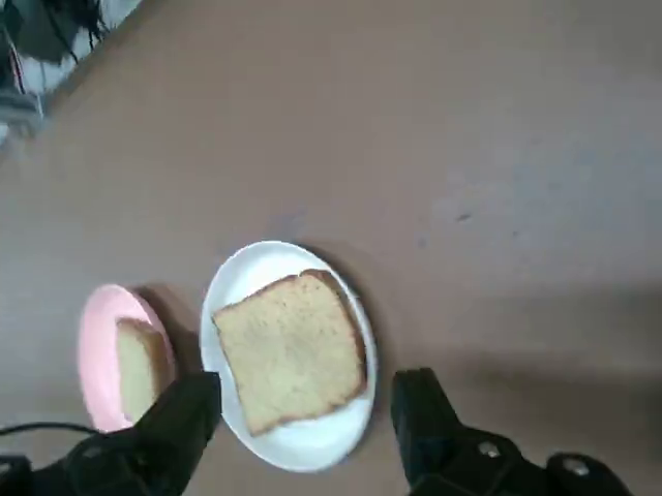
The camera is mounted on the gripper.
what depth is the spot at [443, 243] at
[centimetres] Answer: 25.8 centimetres.
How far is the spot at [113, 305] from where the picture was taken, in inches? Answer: 19.2 inches.
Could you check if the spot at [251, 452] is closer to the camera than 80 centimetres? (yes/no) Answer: Yes.
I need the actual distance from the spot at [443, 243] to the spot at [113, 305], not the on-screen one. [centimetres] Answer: 41.7 centimetres.
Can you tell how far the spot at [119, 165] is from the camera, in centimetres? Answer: 49.4 centimetres.
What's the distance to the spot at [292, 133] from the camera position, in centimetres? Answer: 32.9 centimetres.
